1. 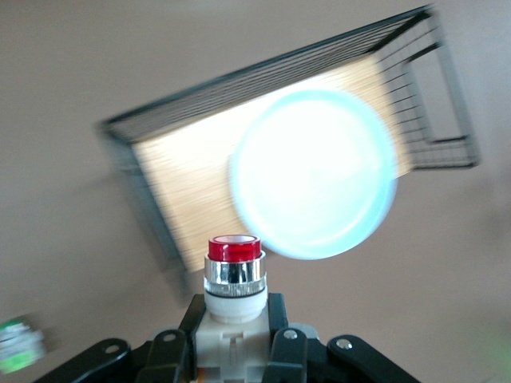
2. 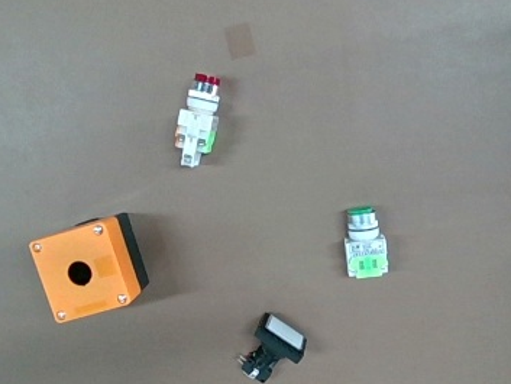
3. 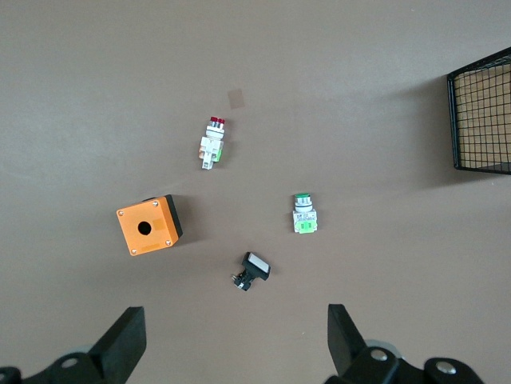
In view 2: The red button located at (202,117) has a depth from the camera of 50 cm.
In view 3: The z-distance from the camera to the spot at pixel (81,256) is 55 cm.
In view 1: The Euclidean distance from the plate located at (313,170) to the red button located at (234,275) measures 25 cm.
